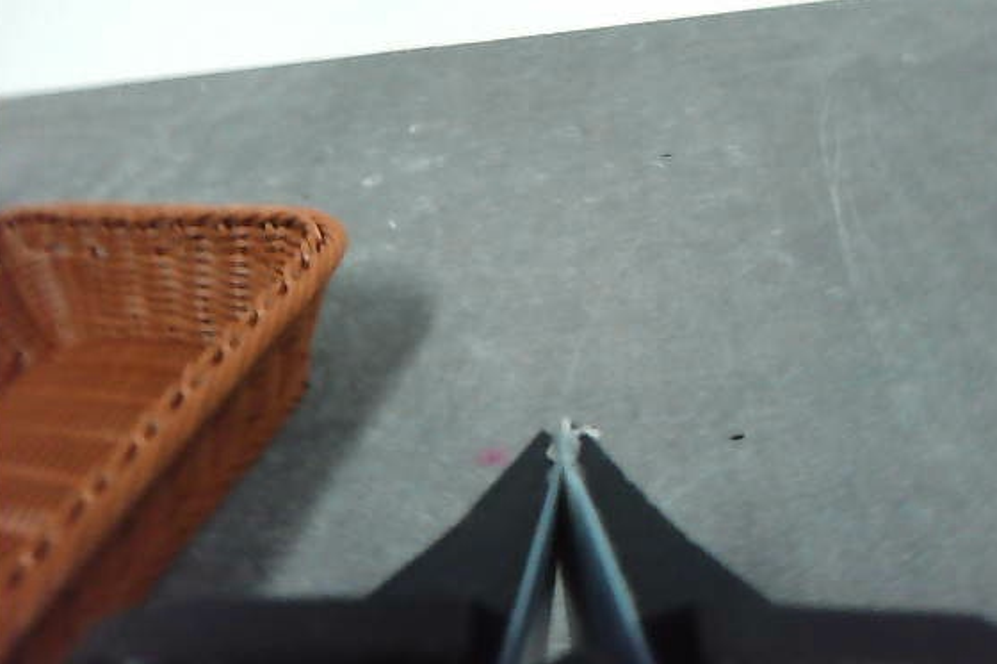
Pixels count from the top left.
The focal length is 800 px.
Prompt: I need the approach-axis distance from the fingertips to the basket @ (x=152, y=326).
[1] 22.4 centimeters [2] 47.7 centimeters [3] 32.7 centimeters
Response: [1]

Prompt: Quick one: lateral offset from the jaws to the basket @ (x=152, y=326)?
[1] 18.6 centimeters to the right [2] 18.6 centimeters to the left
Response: [2]

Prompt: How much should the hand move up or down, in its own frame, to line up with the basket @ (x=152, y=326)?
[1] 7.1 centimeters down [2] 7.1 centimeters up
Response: [1]

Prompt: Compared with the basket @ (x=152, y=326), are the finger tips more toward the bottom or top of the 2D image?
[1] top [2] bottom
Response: [2]

